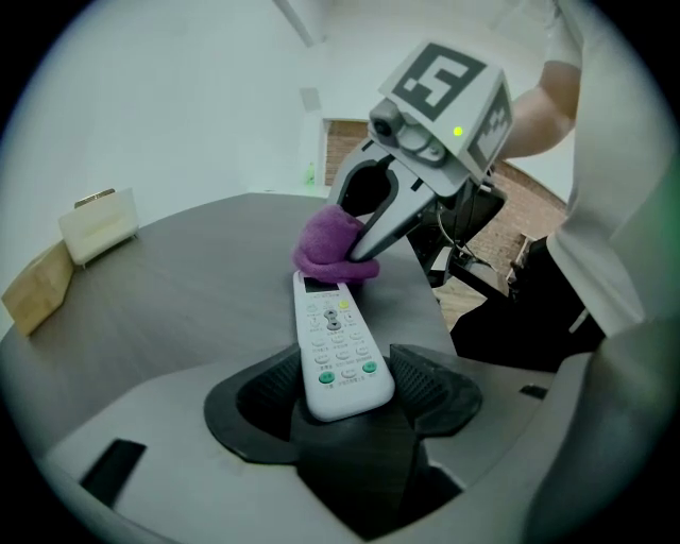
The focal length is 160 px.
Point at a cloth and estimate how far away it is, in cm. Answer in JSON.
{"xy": [328, 248], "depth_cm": 13.3}
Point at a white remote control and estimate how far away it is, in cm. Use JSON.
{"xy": [336, 345], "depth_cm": 8.9}
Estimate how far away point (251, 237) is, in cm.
26.7
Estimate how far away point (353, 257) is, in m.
0.147
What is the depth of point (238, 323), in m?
0.117
